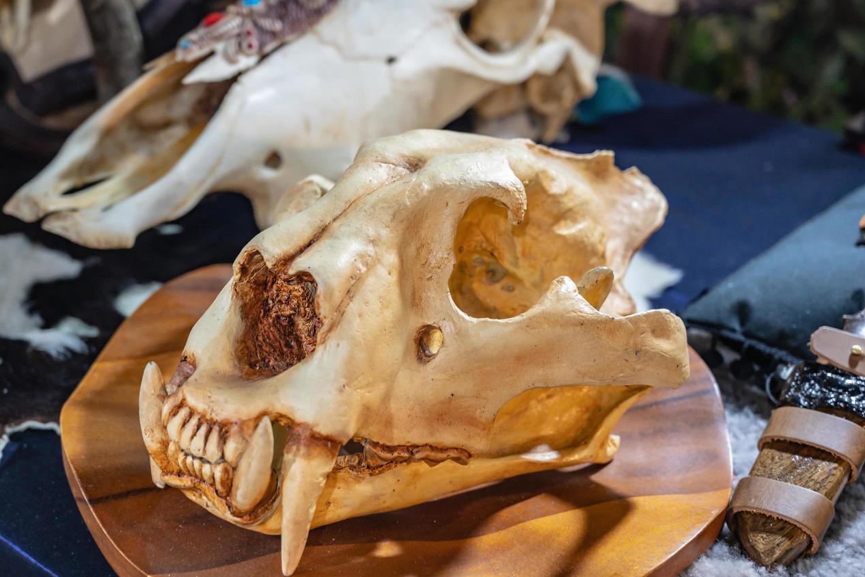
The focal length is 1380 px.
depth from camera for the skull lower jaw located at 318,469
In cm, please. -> Approximately 63.2 centimetres.
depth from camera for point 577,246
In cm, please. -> Approximately 75.3 centimetres.
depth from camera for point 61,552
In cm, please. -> Approximately 71.7 centimetres.
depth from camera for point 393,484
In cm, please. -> Approximately 68.5 centimetres.
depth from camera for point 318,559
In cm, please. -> Approximately 67.4 centimetres.
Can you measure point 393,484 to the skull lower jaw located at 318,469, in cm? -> Approximately 6.6 centimetres.
